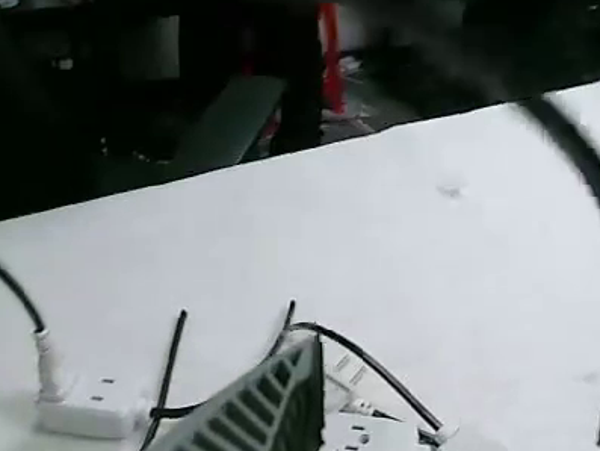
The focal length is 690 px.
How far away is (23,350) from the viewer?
1.247 ft

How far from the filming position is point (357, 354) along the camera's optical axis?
0.378m

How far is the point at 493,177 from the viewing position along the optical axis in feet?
1.662

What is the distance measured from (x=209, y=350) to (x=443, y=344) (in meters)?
0.130

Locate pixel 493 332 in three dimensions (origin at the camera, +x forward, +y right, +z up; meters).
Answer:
(0.393, 0.112, -0.062)

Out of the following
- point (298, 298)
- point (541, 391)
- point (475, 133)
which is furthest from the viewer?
point (475, 133)

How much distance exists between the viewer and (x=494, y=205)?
482mm

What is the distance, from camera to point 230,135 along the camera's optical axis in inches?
25.74

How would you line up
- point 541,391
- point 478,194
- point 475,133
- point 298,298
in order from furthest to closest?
point 475,133 → point 478,194 → point 298,298 → point 541,391

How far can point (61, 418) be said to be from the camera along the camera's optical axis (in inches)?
13.49

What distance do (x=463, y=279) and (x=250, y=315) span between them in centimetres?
13.4

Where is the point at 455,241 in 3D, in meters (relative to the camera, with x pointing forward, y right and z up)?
(0.451, 0.103, -0.011)

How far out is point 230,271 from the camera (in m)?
0.426

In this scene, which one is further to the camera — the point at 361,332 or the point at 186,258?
the point at 186,258

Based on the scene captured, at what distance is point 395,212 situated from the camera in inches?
18.58

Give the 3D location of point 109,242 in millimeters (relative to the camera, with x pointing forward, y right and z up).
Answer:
(443, -119, -11)

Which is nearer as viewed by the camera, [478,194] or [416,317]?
[416,317]

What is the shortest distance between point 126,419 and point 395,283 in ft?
0.565

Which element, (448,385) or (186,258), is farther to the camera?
(186,258)

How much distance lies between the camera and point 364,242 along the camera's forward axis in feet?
1.470

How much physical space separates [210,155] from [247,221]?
0.596ft

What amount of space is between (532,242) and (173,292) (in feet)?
0.771

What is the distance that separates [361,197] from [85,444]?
241 mm
